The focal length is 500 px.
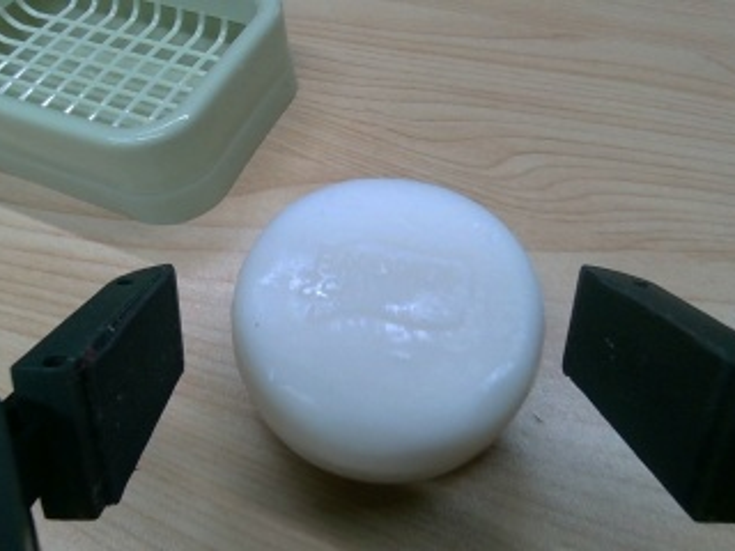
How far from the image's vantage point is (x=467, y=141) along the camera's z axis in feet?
0.565

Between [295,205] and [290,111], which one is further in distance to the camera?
[290,111]

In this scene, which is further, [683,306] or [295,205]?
[295,205]

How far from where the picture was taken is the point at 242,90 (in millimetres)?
150

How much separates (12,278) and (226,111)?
82 mm

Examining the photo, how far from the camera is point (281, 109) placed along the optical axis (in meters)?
0.176

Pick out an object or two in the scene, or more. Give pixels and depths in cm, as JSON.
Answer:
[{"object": "pale green soap dish", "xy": [93, 95], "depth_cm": 16.4}, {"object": "round white soap bar", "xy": [387, 322], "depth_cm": 9.7}]

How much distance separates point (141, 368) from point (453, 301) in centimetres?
5.8

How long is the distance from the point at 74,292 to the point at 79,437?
0.305ft

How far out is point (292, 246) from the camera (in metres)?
0.106

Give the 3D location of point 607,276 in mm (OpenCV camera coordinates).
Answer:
(42, 0, 91)

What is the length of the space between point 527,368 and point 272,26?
0.128 m

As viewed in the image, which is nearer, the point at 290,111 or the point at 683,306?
the point at 683,306

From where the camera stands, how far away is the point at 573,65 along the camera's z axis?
19.3 cm

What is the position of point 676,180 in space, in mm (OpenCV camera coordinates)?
(97, -30, 164)

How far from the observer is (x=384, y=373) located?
9.2 centimetres

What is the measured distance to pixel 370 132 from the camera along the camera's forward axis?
0.174 meters

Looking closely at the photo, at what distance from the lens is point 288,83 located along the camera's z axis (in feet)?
0.576
